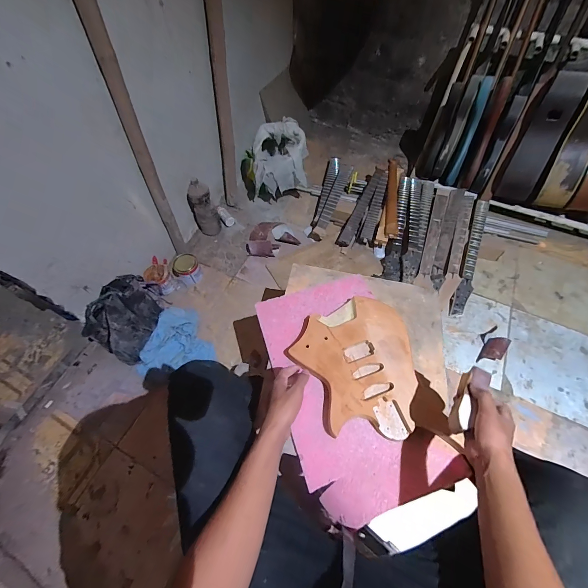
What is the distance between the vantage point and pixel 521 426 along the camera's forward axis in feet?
3.303

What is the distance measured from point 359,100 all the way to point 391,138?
12.03 inches

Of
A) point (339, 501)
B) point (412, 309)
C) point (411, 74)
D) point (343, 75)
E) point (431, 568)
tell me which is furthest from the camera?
point (343, 75)

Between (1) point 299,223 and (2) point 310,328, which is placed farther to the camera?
(1) point 299,223

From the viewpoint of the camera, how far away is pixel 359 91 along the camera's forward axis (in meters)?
1.701

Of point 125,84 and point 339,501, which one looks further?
point 125,84

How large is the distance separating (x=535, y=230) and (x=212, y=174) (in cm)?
167.3

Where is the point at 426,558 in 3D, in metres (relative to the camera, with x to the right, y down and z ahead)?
(0.192, 0.384, 0.410)

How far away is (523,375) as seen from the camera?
1.078 meters

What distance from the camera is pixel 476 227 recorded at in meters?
1.382

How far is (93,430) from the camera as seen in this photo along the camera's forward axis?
1.040 m

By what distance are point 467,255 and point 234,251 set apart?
3.624ft

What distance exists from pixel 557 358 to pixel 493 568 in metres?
1.117

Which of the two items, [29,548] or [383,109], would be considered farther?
[383,109]

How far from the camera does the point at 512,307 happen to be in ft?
4.044

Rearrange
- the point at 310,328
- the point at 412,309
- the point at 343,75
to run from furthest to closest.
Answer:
the point at 343,75, the point at 412,309, the point at 310,328

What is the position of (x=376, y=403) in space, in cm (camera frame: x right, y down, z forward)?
(18.7, 24.9, 64.2)

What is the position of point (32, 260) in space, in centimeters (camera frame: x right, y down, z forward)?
(-80.4, -10.4, 87.1)

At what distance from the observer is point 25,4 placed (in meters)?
0.686

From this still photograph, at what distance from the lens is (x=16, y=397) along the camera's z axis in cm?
109.6

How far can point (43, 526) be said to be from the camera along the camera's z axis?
911 mm

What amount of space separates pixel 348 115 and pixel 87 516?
91.35 inches

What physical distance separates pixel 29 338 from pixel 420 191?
6.370ft
